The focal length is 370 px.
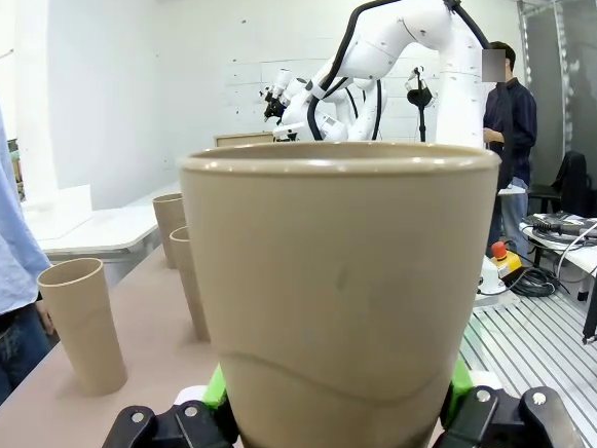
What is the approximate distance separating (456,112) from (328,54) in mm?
2967

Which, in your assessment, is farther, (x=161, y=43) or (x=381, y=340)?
(x=161, y=43)

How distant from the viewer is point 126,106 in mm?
2495

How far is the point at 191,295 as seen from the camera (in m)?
0.499

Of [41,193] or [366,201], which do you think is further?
[41,193]

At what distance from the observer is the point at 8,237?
58.8cm

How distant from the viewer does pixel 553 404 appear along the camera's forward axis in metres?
0.076

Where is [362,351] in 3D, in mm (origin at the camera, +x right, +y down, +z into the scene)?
(13, 25, 70)

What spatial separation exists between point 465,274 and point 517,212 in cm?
219.0

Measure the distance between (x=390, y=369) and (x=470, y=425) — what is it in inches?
1.27

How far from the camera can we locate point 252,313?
0.072m

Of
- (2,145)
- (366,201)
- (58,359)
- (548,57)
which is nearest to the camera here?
(366,201)

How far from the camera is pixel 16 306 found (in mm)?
550

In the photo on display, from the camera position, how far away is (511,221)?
1.905 m

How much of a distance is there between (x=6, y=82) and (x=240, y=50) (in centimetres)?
212.5

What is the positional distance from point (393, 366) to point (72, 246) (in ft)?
4.178

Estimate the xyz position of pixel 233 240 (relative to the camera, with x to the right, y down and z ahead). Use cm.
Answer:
(-1.2, 0.3, 6.8)

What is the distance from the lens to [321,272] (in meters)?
0.065

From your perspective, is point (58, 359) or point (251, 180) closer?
point (251, 180)

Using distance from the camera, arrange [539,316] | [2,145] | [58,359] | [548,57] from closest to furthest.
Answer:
[58,359], [2,145], [539,316], [548,57]

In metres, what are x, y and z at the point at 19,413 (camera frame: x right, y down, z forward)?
(-0.359, 0.238, 0.333)

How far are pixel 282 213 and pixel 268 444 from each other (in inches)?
2.55

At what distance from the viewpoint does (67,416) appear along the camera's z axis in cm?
34.4
